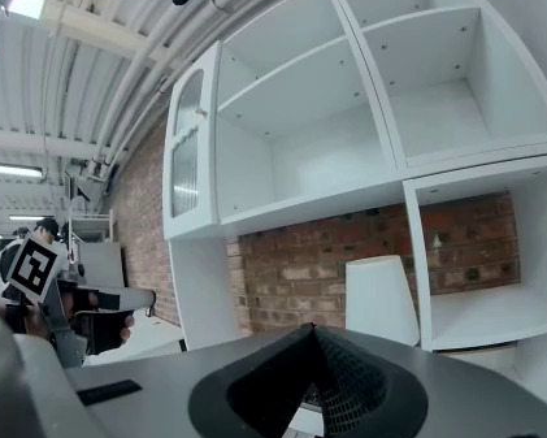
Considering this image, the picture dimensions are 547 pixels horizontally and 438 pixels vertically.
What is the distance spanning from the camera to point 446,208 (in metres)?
0.41

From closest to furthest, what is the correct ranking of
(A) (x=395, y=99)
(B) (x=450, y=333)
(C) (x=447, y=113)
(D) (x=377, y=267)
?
1. (B) (x=450, y=333)
2. (D) (x=377, y=267)
3. (C) (x=447, y=113)
4. (A) (x=395, y=99)

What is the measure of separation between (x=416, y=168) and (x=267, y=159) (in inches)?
20.96

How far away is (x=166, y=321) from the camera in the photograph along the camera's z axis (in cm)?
143.5

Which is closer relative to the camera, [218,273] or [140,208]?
[218,273]

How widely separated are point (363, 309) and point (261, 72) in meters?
0.90

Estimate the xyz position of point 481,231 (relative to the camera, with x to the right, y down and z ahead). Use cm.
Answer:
(54.0, 2.6, 33.9)

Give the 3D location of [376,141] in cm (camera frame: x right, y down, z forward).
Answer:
(27.8, -22.5, 48.4)

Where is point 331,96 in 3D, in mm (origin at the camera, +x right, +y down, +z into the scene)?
(149, -346, 489)

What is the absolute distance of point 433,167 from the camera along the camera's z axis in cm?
21.4

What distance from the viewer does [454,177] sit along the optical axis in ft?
0.64

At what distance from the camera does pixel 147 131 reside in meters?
1.94

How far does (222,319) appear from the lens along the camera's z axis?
0.75 metres

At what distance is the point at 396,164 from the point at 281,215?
0.27 metres

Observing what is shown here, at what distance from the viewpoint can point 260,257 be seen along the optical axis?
815mm

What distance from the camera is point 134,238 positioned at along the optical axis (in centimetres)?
198.3

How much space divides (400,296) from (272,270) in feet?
1.78

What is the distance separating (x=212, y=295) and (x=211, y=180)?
0.47m

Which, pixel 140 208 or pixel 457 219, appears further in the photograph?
pixel 140 208

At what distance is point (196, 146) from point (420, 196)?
0.58 m

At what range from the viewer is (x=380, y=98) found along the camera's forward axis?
26.8 cm

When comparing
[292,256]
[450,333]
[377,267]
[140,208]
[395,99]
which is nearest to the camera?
[450,333]

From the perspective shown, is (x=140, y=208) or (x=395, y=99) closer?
(x=395, y=99)
